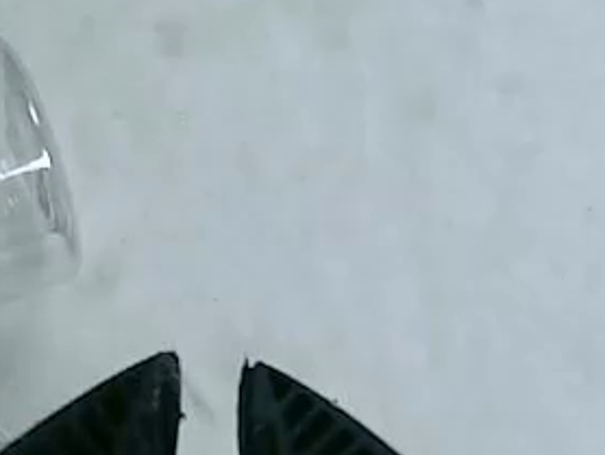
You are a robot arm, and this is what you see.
Determine whether the spot at (242, 227) is positioned at a distance of less than 41 cm from the camera. (Y/N)

Y

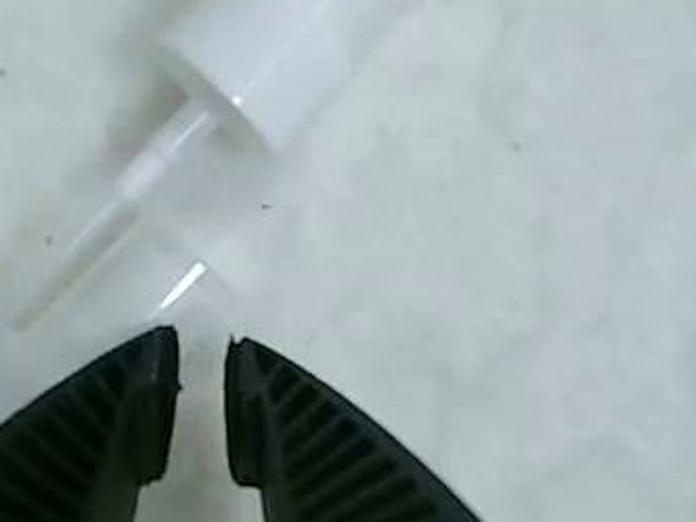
Determine whether the spot at (644, 9) is positioned at a distance of less than 8.2 cm from the camera. (Y/N)

N

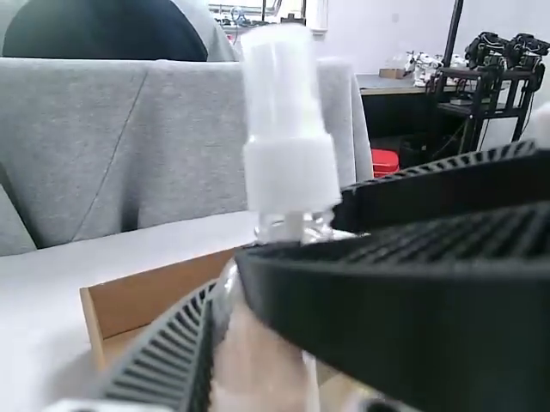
Determine whether the spot at (192, 222) is positioned at a distance of less than 90 cm from the camera. (Y/N)

Y

